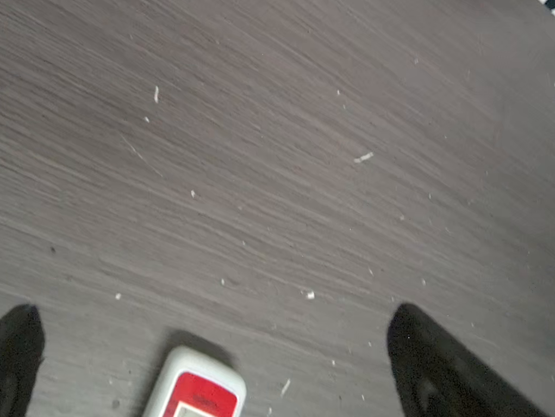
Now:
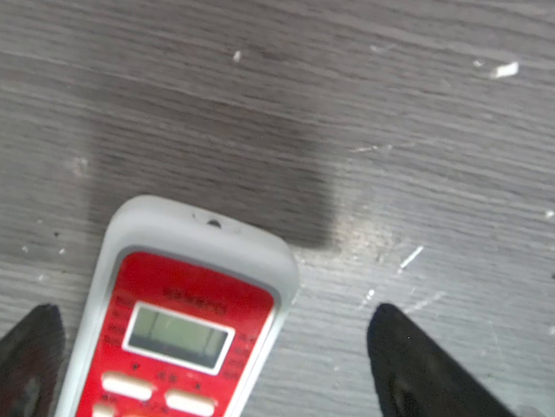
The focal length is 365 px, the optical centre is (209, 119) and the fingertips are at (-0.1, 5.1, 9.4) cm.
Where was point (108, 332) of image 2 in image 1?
out of view
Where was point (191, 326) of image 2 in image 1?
out of view
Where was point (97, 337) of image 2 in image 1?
out of view
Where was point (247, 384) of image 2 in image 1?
out of view
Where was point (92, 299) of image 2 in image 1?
[151, 408]
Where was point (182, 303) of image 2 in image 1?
[199, 403]
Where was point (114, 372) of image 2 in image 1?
out of view
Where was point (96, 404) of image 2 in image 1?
out of view
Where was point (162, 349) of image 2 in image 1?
out of view
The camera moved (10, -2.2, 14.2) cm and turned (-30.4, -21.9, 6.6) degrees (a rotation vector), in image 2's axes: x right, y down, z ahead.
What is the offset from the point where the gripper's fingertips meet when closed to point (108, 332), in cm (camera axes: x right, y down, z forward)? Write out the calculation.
Match in image 1: out of view, so can't triangulate
Depth ≈ 9.9 cm
Right of the camera ≈ -2.8 cm
Down from the camera ≈ 5.4 cm
Offset = (right, down, depth) − fingertips = (-2.8, 5.4, 9.9) − (-0.1, 5.1, 9.4) = (-2.7, 0.3, 0.5) cm
Between the fingers? maybe
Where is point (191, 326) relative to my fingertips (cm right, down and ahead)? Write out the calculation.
Match in image 1: out of view, so can't triangulate
Depth ≈ 9.9 cm
Right of the camera ≈ -0.5 cm
Down from the camera ≈ 5.2 cm
Offset = (right, down, depth) − fingertips = (-0.5, 5.2, 9.9) − (-0.1, 5.1, 9.4) = (-0.4, 0.1, 0.5) cm
Between the fingers? yes
